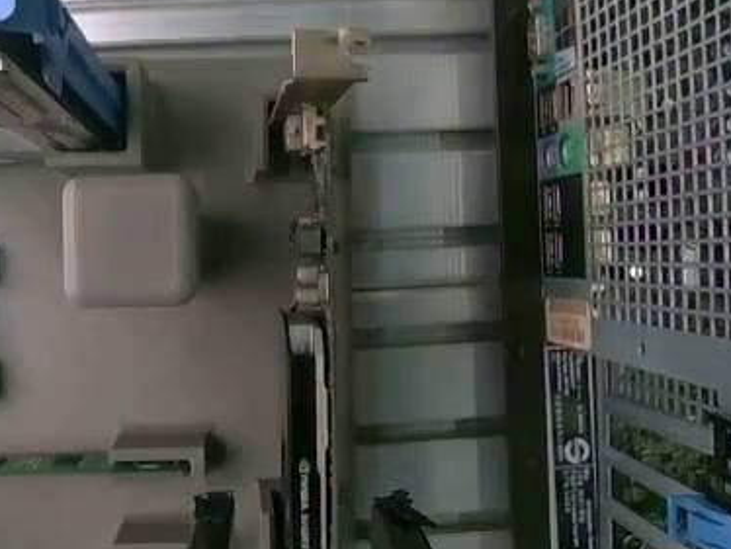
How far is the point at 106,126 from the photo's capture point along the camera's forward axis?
24.4 centimetres

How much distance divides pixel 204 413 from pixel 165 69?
5.43 inches

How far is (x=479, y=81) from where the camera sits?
0.32 meters

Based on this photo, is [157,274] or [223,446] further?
[223,446]

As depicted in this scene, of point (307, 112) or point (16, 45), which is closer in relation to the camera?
point (16, 45)

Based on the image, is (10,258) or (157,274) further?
(10,258)

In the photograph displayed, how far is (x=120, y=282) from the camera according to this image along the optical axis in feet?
0.53

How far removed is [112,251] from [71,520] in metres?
0.18

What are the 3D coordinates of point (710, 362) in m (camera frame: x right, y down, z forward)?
(0.087, 0.022, 0.205)

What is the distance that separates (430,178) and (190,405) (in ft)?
0.44

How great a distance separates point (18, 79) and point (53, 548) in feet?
0.66

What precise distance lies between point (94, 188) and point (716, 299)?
0.504 ft

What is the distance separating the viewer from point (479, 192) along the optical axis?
0.32m

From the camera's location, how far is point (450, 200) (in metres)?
0.32

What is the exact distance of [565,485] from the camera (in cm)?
31.3

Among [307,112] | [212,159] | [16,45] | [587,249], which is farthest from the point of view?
[212,159]

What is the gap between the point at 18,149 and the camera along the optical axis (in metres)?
0.26

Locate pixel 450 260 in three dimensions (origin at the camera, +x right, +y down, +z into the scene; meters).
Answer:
(0.034, -0.006, 0.322)

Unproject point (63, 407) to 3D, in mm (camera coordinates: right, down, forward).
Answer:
(-120, 53, 293)

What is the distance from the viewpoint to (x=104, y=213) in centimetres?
16.1

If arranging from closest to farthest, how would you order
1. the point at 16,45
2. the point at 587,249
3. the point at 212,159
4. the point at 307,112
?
the point at 16,45 → the point at 307,112 → the point at 587,249 → the point at 212,159

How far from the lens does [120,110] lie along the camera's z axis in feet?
0.84

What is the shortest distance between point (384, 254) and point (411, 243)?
12mm
